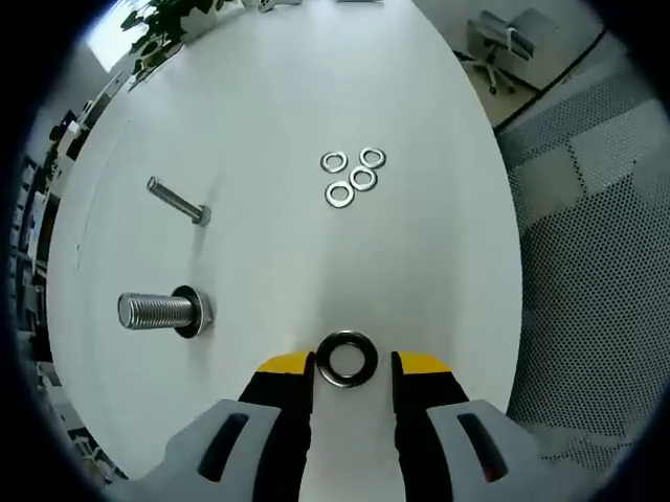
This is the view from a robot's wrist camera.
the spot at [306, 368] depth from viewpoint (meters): 0.092
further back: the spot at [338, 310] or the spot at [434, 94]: spot at [434, 94]
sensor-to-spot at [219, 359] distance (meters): 0.121
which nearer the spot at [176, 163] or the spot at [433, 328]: spot at [433, 328]
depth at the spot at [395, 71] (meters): 0.177
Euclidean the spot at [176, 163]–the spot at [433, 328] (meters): 0.267
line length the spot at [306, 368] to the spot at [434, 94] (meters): 0.253
